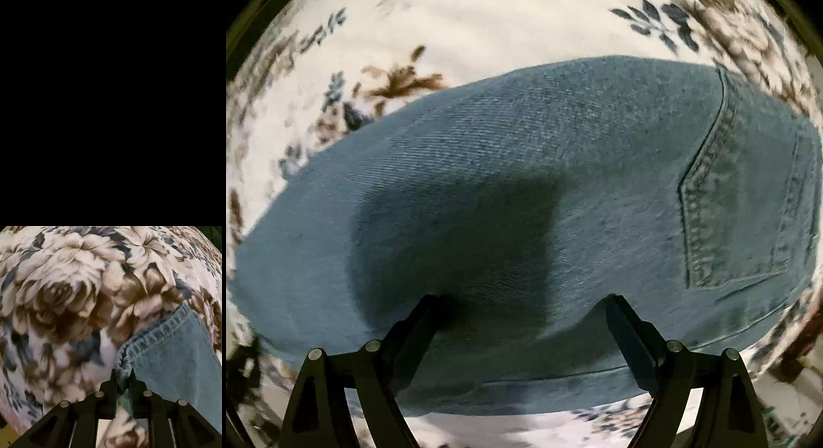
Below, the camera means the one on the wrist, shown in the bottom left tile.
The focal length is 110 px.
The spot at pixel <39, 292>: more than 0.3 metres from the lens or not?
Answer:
no
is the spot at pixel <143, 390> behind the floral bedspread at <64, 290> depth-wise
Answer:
no
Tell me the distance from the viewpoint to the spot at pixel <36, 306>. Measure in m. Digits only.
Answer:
0.123
